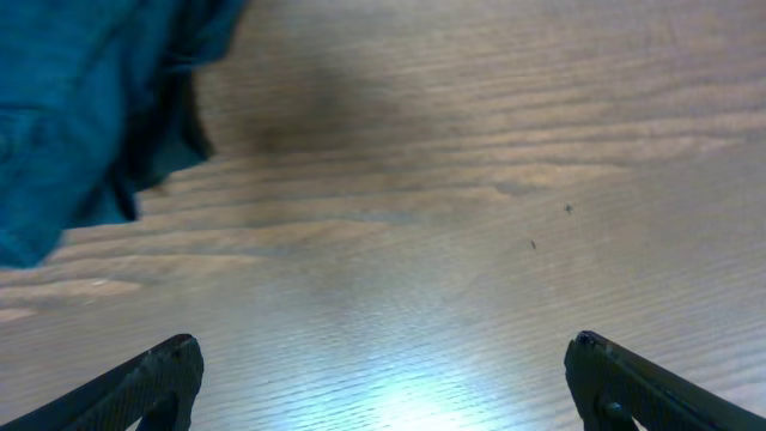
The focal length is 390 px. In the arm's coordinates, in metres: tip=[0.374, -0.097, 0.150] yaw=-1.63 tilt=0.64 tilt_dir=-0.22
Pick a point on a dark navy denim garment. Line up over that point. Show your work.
Dark navy denim garment: pixel (102, 55)
Going straight down, the gripper lands at: (354, 310)
Offset right in the image ≈ -0.113 m
Offset up in the image ≈ 0.111 m
Image right, in the arm's axes = (cos(yaw), sin(yaw)) = (cos(-1.63), sin(-1.63)) = (-0.059, -0.998)
Image up, in the arm's axes = (-sin(yaw), cos(yaw)) = (0.998, -0.059)
Move = offset right × image right + offset up × image up = -0.113 × (-0.059, -0.998) + 0.111 × (0.998, -0.059) = (0.117, 0.106) m
Goal = tip + move = (0.374, -0.097) + (0.117, 0.106) = (0.491, 0.009) m
Length of the move = √(0.117² + 0.106²) = 0.158 m
Already lined up (within 0.02 m)? 0.158 ≥ 0.02, so no
